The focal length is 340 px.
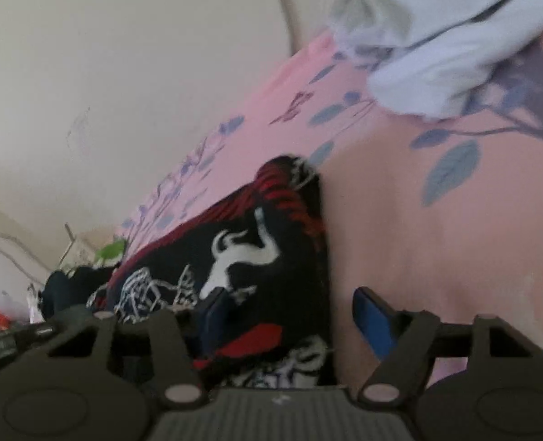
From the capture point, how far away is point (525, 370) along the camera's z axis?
0.052 m

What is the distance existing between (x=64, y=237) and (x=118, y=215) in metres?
0.232

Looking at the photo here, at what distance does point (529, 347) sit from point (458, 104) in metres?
0.167

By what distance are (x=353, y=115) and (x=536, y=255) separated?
0.216m

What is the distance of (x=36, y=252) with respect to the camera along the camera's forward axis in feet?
2.785

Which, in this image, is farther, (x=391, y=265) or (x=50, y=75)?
(x=50, y=75)

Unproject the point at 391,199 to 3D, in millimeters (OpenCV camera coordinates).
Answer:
(76, -13, 203)

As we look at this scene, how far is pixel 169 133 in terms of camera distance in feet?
1.841

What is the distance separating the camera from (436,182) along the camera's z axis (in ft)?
0.598

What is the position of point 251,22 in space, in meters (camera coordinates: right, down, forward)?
(-0.030, -0.282, 0.420)

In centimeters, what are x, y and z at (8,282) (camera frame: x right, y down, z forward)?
(-81.5, 19.4, 79.0)

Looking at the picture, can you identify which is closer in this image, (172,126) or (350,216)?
(350,216)

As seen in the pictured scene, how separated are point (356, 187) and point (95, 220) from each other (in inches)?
27.30

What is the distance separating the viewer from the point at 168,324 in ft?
0.275

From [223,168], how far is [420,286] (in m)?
0.364

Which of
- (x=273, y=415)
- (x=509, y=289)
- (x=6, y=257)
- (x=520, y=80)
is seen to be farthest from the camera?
(x=6, y=257)

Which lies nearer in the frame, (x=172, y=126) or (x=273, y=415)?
(x=273, y=415)

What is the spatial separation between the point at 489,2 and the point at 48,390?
275 millimetres

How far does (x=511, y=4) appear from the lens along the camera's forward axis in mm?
138

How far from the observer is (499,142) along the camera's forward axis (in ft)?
0.523

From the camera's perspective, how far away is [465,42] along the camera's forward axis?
0.540ft

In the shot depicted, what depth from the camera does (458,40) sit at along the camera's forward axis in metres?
0.168

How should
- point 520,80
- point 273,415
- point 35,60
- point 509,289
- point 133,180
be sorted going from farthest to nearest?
point 133,180
point 35,60
point 520,80
point 509,289
point 273,415
